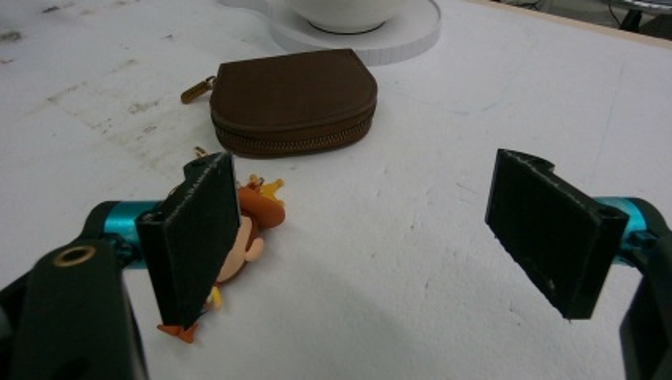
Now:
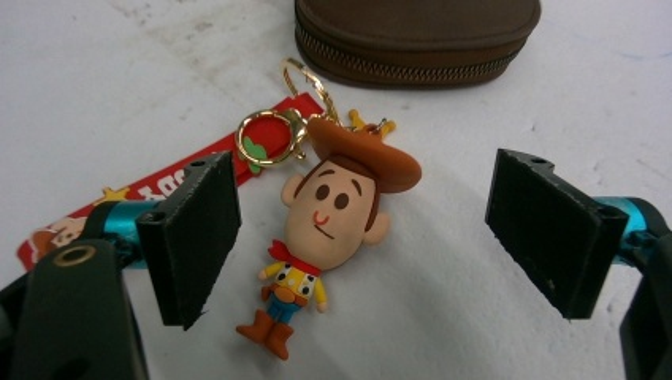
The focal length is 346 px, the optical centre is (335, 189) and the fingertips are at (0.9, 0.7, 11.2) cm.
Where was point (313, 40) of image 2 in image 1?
[222, 131]
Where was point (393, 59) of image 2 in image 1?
[280, 137]
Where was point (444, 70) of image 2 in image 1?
[316, 139]
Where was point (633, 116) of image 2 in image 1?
[457, 153]
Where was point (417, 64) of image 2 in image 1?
[296, 138]
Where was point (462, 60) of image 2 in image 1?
[326, 131]
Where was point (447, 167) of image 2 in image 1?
[319, 206]
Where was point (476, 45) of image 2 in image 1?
[330, 120]
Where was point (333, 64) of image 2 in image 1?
[240, 146]
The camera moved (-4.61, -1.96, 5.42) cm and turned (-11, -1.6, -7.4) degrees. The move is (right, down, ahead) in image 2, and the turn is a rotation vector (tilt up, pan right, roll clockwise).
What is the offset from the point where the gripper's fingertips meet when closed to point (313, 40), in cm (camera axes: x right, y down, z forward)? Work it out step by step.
Same point in image 1: (222, 131)
Lens distortion: small
Without the rotation = (222, 131) rotated by (11, 1.6, 7.4) degrees = (240, 46)
Disparity in x = 240 - 313 = -73 px
Pixels from centre = 240 - 335 = -95 px
Depth = (focal length × move right - pixels from centre × move ahead) / disparity = (346 × (-4.61) - (-95) × 5.42) / (-73) = (-1595.06 - (-514.9)) / (-73) = -1080.16 / (-73) = 14.8 cm
Right of the camera = (x - centre x) × depth / focal length = (313 - 335) × 14.8 / 346 = -0.9 cm
Down from the camera = (y - centre y) × depth / focal length = (40 - 189) × 14.8 / 346 = -6.4 cm
Offset = (right, down, depth) - fingertips = (-0.9, -6.4, 14.8) - (0.9, 0.7, 11.2) = (-1.8, -7.1, 3.6) cm
Between the fingers? no
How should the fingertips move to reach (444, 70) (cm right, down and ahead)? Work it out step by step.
Same point in image 1: (316, 139)
Lens distortion: small
Without the rotation = (316, 139) rotated by (11, 1.6, 7.4) degrees = (336, 67)
Disparity in x = 336 - 444 = -108 px
Pixels from centre = 336 - 335 = 1 px
Depth = (focal length × move right - pixels from centre × move ahead) / disparity = (346 × (-4.61) - 1 × 5.42) / (-108) = (-1595.06 - 5.42) / (-108) = -1600.48 / (-108) = 14.8 cm
Right of the camera = (x - centre x) × depth / focal length = (444 - 335) × 14.8 / 346 = 4.7 cm
Down from the camera = (y - centre y) × depth / focal length = (70 - 189) × 14.8 / 346 = -5.1 cm
Offset = (right, down, depth) - fingertips = (4.7, -5.1, 14.8) - (0.9, 0.7, 11.2) = (3.8, -5.8, 3.6) cm
Between the fingers? no
